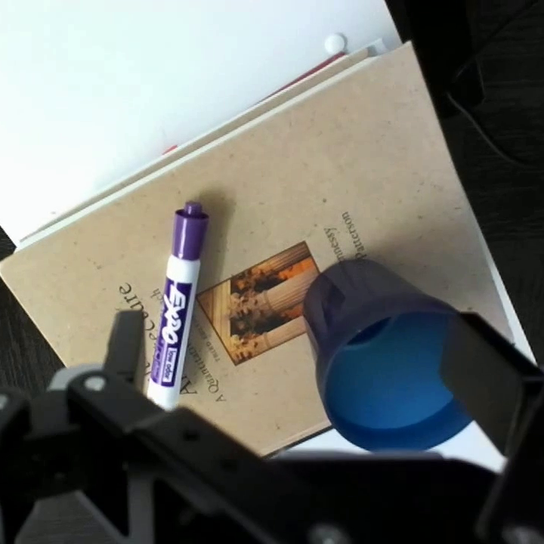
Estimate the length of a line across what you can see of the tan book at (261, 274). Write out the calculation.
Physical size: about 15.9 cm
Endpoints: (198, 145), (315, 384)
Apparent size = sqrt((315 - 198)^2 + (384 - 145)^2) = 266 px
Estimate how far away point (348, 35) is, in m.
0.356
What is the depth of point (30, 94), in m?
0.363
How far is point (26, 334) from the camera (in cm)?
111.6
